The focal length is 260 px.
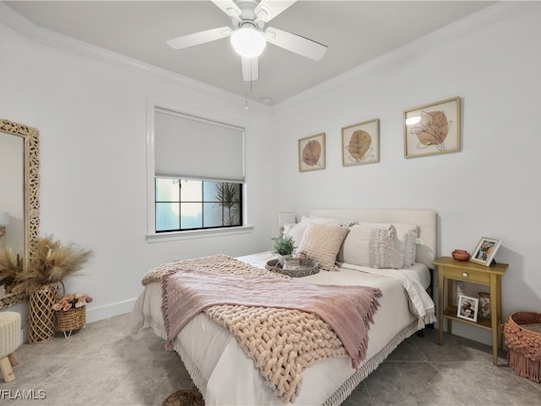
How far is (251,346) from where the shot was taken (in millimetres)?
1075

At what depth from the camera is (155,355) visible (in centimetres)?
209

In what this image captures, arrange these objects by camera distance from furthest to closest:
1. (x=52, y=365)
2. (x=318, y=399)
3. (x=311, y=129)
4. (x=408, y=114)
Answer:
(x=311, y=129) → (x=408, y=114) → (x=52, y=365) → (x=318, y=399)

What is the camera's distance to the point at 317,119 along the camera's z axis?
3527 mm

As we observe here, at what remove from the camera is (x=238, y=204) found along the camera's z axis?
4045mm

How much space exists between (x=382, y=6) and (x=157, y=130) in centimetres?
263

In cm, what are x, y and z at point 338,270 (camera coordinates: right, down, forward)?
(58, 58, 220)

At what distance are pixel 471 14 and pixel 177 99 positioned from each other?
3.08 m

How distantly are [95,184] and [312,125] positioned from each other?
8.75ft

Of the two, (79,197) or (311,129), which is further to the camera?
(311,129)

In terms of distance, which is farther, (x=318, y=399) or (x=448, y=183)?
(x=448, y=183)

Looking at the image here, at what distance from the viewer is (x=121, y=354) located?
212 centimetres

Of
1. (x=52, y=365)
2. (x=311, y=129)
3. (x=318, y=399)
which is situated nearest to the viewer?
(x=318, y=399)

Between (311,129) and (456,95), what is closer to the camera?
(456,95)

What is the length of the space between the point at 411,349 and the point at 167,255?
272cm

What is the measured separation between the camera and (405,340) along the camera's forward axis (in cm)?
220

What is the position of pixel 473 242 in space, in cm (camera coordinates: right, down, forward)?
(176, 35, 215)

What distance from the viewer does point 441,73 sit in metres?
2.33

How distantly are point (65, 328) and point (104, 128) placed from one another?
75.6 inches

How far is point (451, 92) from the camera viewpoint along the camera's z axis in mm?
2274

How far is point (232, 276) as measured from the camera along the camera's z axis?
6.37ft

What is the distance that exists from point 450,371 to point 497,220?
123 centimetres

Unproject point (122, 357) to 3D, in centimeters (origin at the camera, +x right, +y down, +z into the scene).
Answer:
(-114, 120, 207)
